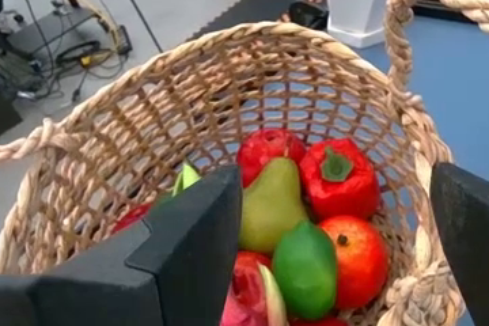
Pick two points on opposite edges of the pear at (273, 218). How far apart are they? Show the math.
Physical size ≈ 8.5 cm
Endpoints: (270, 253), (280, 158)
Size in the image = sqrt((280 - 270)^2 + (253 - 158)^2) = 96 px
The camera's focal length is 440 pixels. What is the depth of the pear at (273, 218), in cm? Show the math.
Depth = focal length * physical size / size in the image = 440 * 8.5 / 96 = 39.0 cm
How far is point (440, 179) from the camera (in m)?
0.099
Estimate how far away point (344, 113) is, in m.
0.429
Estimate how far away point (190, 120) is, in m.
0.421
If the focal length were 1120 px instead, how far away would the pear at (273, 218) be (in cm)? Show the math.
Depth = focal length * physical size / size in the image = 1120 * 8.5 / 96 = 99.2 cm
